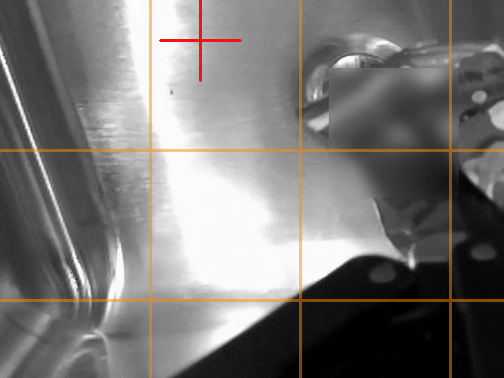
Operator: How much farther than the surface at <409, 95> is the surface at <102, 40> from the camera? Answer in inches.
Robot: 9.3 in
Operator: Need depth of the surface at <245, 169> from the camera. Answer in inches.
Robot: 15.8 in
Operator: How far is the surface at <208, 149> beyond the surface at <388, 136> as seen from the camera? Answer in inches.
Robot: 9.8 in
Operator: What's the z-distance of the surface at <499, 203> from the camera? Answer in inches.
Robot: 5.5 in
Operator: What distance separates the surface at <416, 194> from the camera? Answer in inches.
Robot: 6.0 in
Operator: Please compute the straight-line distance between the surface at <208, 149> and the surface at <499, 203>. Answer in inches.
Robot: 10.7 in
